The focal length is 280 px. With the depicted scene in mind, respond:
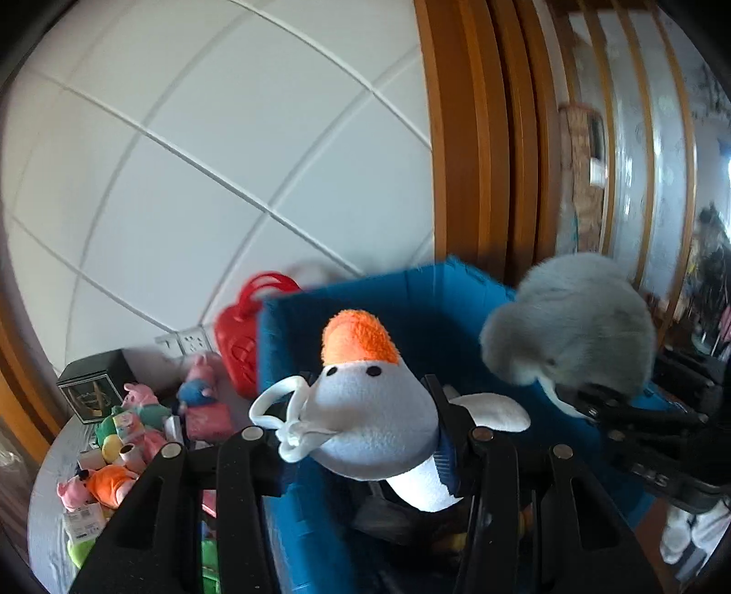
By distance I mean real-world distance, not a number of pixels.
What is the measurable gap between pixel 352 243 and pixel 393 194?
6.88 inches

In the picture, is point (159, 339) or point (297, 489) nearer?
point (297, 489)

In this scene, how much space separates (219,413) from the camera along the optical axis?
54.9 centimetres

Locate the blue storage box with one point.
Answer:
[293,347]

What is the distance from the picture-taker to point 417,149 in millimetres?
671

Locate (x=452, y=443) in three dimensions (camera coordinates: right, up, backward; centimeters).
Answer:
(2.6, -4.0, -7.4)

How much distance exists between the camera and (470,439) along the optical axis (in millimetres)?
72

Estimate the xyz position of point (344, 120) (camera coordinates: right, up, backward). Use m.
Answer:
(-0.047, 0.464, -0.580)

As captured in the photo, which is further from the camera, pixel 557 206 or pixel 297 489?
pixel 557 206

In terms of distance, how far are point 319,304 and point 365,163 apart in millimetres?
393

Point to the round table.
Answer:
(46, 517)

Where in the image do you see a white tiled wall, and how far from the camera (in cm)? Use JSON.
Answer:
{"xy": [206, 160], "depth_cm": 51.0}

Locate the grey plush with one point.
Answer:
(571,320)

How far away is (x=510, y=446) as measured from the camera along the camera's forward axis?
0.066 m

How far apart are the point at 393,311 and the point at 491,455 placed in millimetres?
521

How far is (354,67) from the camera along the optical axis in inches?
20.24

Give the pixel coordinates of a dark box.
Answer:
[96, 384]

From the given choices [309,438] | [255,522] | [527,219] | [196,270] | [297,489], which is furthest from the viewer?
[527,219]

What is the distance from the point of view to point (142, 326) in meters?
0.601

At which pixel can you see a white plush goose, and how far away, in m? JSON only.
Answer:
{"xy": [375, 411], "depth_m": 0.081}

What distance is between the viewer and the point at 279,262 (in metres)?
0.683

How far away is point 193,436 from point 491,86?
43.41 inches

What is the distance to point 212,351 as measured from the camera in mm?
703
